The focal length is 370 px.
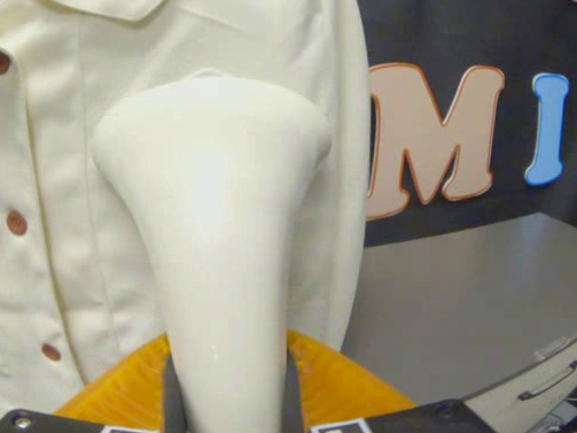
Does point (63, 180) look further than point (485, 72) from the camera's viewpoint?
No

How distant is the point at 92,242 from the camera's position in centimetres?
17.5

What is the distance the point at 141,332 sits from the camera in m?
0.193

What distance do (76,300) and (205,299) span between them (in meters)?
0.123

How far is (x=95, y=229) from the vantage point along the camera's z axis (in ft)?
0.570

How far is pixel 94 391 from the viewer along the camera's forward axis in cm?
8.6

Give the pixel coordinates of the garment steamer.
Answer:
[218, 231]

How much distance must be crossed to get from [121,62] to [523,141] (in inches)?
33.23

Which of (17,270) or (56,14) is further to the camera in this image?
(17,270)

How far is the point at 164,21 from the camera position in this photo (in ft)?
0.508

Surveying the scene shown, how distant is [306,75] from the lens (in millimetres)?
182

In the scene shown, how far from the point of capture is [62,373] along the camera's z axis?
190 millimetres

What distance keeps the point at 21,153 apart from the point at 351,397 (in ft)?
0.625

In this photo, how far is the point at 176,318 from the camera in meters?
0.110

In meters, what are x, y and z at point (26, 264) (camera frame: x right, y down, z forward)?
(-0.145, 0.037, 0.170)

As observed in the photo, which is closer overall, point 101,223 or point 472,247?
point 101,223

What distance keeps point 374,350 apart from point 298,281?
0.177 m

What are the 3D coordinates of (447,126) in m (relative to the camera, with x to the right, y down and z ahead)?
(0.317, -0.188, 0.655)
